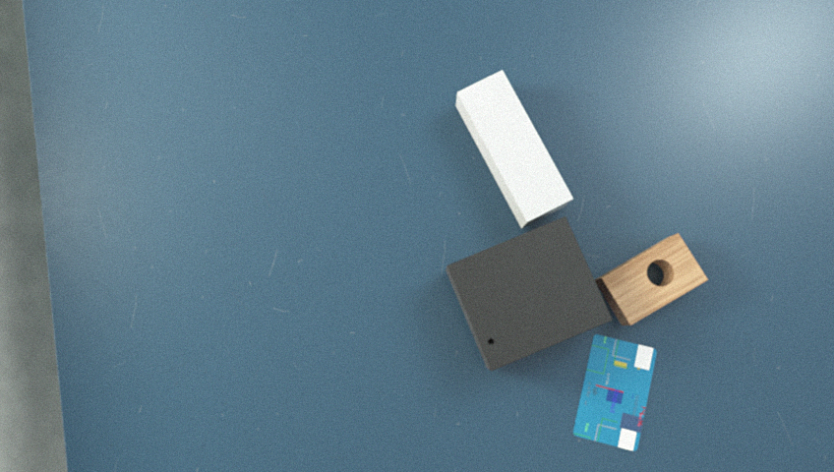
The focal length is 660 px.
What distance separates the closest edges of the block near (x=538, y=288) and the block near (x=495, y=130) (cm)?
About 0.8 centimetres
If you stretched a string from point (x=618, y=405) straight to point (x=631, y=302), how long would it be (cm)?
About 8.8 centimetres
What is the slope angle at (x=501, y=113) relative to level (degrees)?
About 0 degrees
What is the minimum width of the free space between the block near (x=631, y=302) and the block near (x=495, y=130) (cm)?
About 6.7 centimetres
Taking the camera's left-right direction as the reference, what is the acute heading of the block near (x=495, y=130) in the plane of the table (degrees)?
About 63 degrees
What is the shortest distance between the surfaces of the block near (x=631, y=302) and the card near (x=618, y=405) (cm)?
About 1.2 centimetres
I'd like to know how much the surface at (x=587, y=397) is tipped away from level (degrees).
About 0 degrees
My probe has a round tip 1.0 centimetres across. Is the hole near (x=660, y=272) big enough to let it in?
Yes
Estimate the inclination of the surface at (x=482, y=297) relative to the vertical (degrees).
About 90 degrees
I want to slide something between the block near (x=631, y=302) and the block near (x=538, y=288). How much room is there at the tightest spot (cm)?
About 1.1 centimetres
